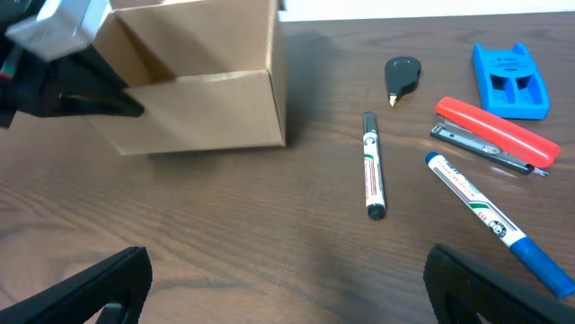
If the black-capped marker at 375,203 were dragged vertically to the bottom of the photo, would the bottom-right quarter contain it?
(A) no
(B) yes
(B)
If this photo were flipped left-to-right, would the blue-capped marker at 550,274 be to the right or left of the black-capped marker at 375,203?
(A) right
(B) left
(B)
Is the right half of the image free of the part of the blue case at 509,80?
(A) yes
(B) no
(B)
Measuring in pixels up from the bottom edge of the photo, is the black-capped marker at 375,203 at a greater height than the blue-capped marker at 550,274?
(A) yes
(B) no
(A)
